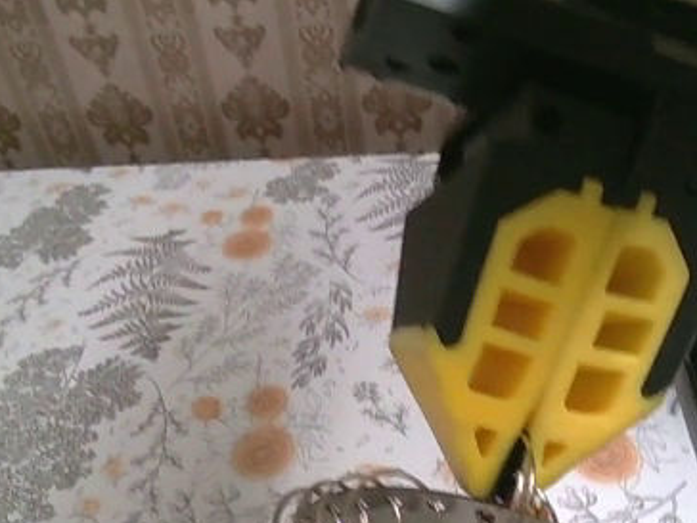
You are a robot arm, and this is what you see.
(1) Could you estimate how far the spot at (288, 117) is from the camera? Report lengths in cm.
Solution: 76.1 centimeters
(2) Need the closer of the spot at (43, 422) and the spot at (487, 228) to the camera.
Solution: the spot at (487, 228)
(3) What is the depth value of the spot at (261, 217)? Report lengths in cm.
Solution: 65.0 centimeters
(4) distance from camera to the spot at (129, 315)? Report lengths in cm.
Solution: 56.5 centimeters
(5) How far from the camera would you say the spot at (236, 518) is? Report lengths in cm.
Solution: 41.3 centimeters
